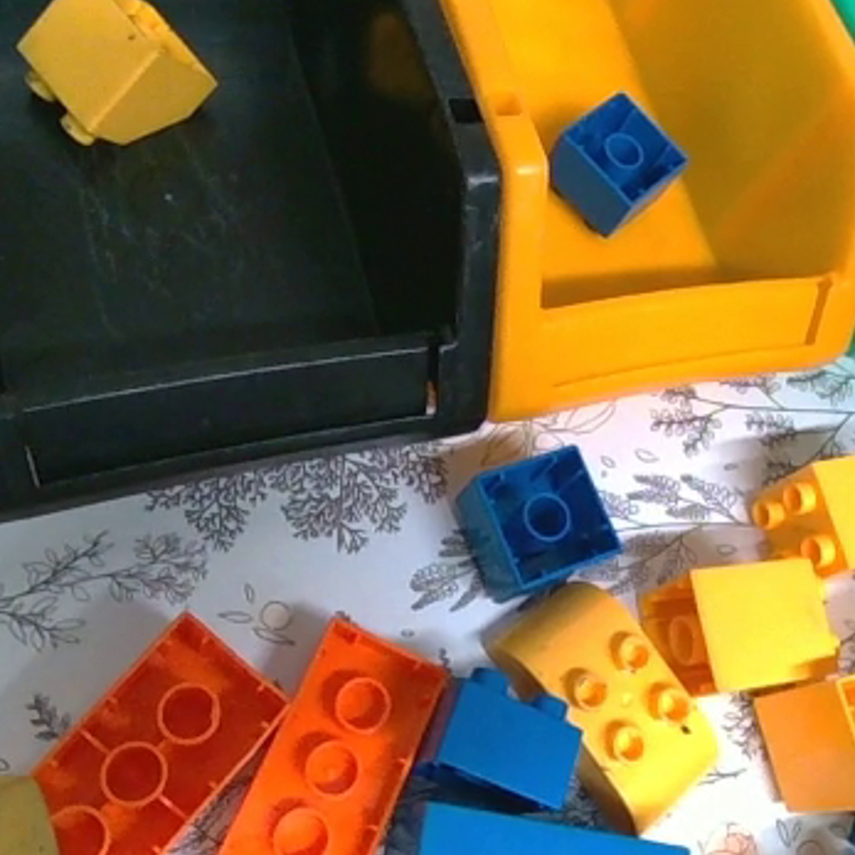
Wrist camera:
Suppose you tipped the photo onto its side so its top edge faced right. Which of the loose legos or the yellow brick near column 114, row 57 would sit nearer the right edge? -> the yellow brick
The arm sets a ruler down so it separates the yellow brick near column 114, row 57 from the blue brick near column 614, row 161. Which side of the ruler is the yellow brick near column 114, row 57 on in the image, left or right? -> left
To bring the loose legos horizontally closer to the yellow brick near column 114, row 57, is moving it rightward in the image the wrong way? -> yes
If a spotlight crossed the photo starting at the left edge, would it light the orange-yellow bin near column 760, row 40 after or before lighting the centre? -> after
A hand reaching in from which edge of the photo is more likely to knock the loose legos, left or right? -> right
